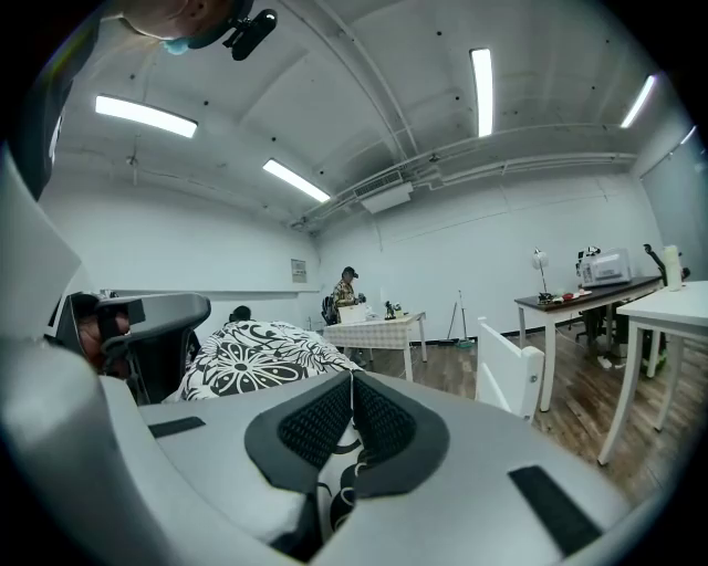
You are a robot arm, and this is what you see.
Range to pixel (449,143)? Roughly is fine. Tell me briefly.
Around 2.3m.
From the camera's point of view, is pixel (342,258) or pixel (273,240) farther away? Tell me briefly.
Looks like pixel (342,258).
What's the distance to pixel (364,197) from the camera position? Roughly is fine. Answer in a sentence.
It's roughly 2.9m from the lens.
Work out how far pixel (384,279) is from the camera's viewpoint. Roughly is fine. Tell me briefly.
Depth: 3.4m.
